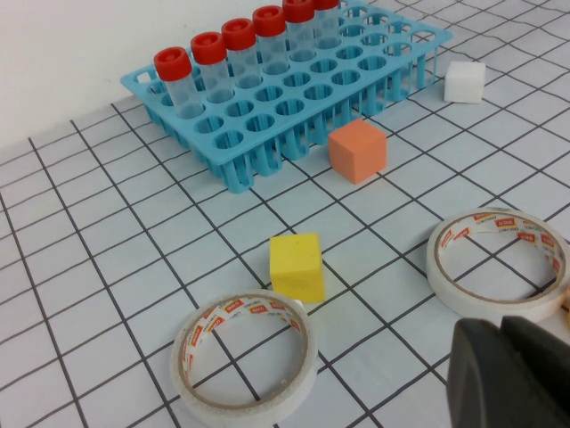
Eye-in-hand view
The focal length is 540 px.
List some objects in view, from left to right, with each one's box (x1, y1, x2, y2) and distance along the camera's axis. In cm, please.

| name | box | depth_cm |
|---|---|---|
| blue test tube rack | [121, 0, 452, 193] | 51.9 |
| red capped test tube | [154, 47, 204, 119] | 44.7 |
| white tape roll | [170, 290, 317, 428] | 30.7 |
| red capped test tube | [191, 32, 233, 103] | 45.9 |
| red capped test tube | [222, 18, 262, 88] | 47.0 |
| red capped test tube | [253, 5, 289, 75] | 48.3 |
| yellow cube | [270, 234, 325, 303] | 35.9 |
| red capped test tube | [282, 0, 316, 62] | 50.0 |
| red capped test tube | [314, 0, 341, 49] | 52.7 |
| orange cube | [329, 119, 387, 184] | 44.1 |
| white tape roll | [427, 208, 570, 324] | 38.4 |
| white cube | [444, 62, 486, 103] | 51.6 |

